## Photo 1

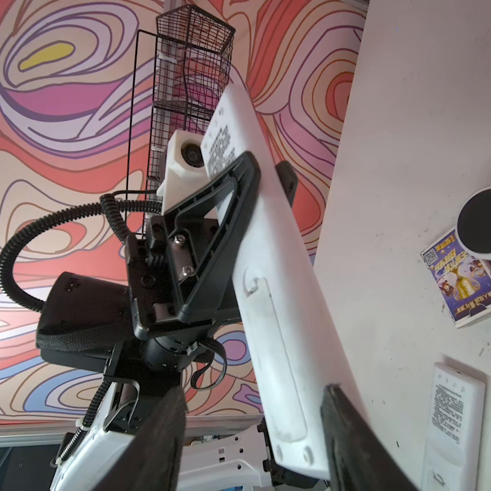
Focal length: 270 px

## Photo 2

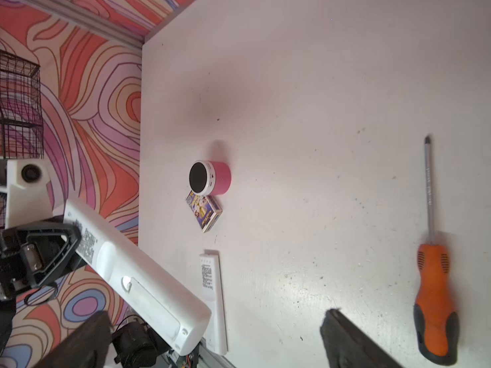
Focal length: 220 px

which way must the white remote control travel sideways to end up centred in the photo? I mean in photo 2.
right
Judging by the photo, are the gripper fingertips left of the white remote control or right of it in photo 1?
left
